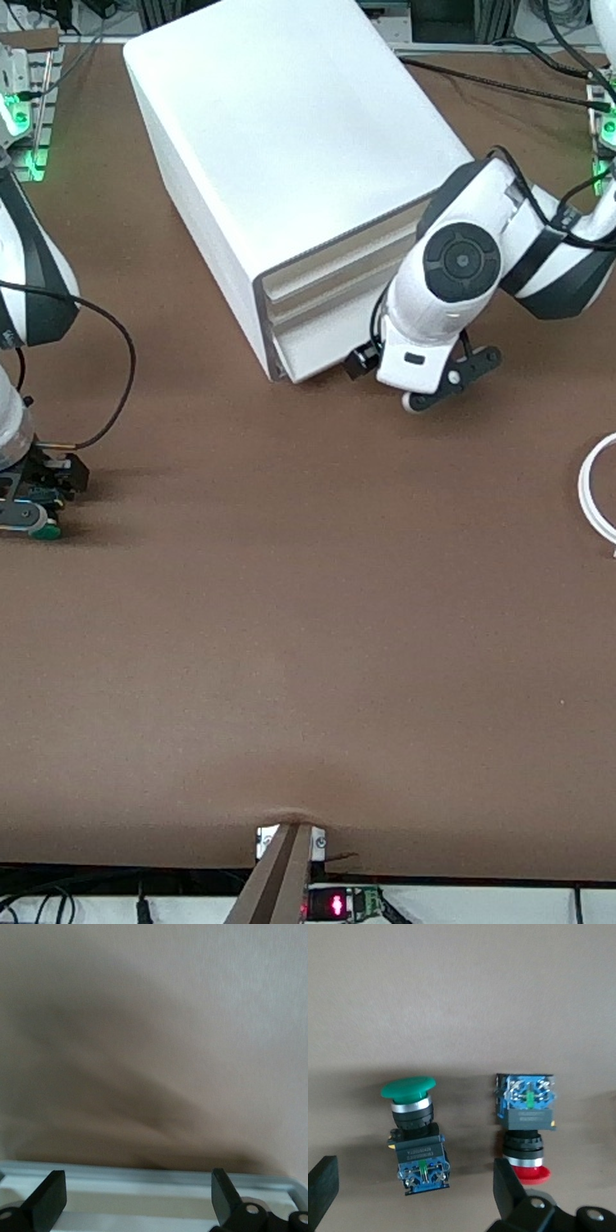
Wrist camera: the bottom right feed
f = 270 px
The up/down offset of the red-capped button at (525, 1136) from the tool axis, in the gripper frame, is 0.6 centimetres up.
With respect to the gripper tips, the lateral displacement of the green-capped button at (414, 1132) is 0.4 centimetres to the left.
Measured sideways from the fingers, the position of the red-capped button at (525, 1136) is 7.7 centimetres to the right.
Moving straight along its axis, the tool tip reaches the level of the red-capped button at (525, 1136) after 3.1 centimetres.
